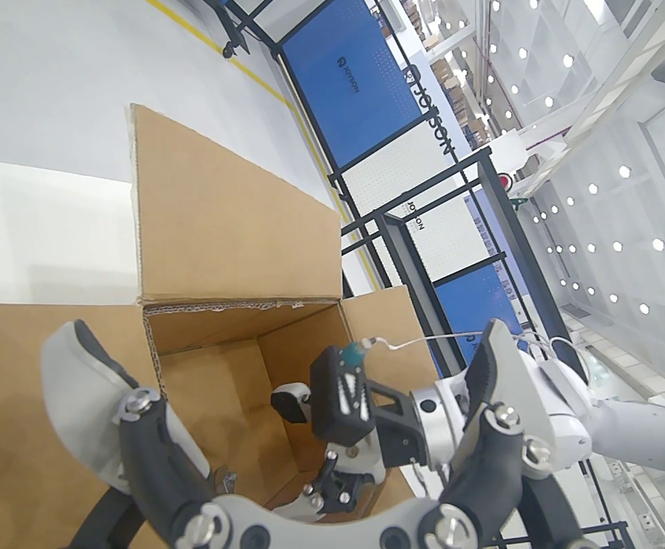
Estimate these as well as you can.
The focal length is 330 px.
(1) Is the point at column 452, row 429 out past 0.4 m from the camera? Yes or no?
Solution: No.
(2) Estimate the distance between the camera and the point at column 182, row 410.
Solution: Roughly 0.346 m from the viewpoint.
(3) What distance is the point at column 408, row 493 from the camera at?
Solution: 0.383 m, roughly.
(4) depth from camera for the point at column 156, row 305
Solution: The camera is 0.210 m from the point at column 156, row 305.
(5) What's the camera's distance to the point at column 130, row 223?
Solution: Roughly 0.403 m.
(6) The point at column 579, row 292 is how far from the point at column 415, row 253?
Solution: Best guess: 5.725 m.
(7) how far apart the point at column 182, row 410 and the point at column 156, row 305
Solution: Estimated: 0.196 m.
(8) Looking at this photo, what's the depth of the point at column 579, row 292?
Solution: Close to 5.501 m.
